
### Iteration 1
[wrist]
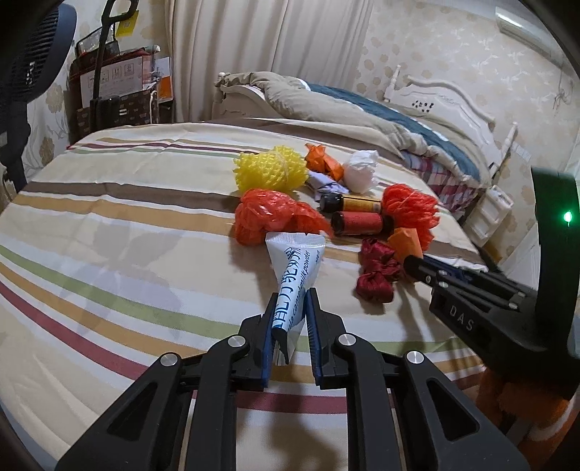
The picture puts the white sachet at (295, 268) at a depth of 5 in.
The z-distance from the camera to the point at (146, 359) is 4 in.

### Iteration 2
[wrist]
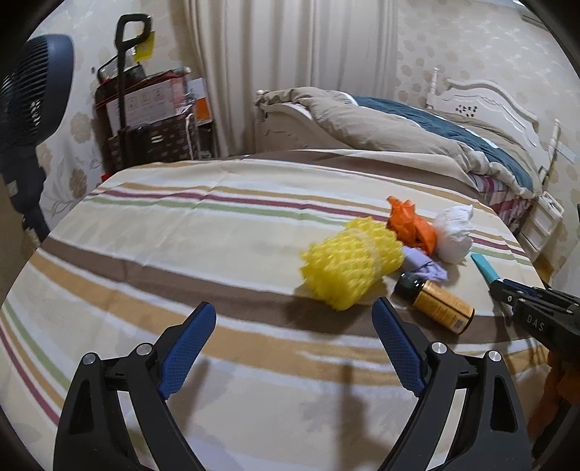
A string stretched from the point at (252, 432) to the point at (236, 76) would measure 78 in.
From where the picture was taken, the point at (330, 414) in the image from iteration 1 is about 4 in away.
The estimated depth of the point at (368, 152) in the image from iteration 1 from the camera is 10 in.
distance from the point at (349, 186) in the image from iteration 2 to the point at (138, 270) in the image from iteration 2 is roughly 11 in
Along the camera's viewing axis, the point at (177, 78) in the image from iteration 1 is 49 in out.
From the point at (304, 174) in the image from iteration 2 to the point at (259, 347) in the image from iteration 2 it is 10 in.
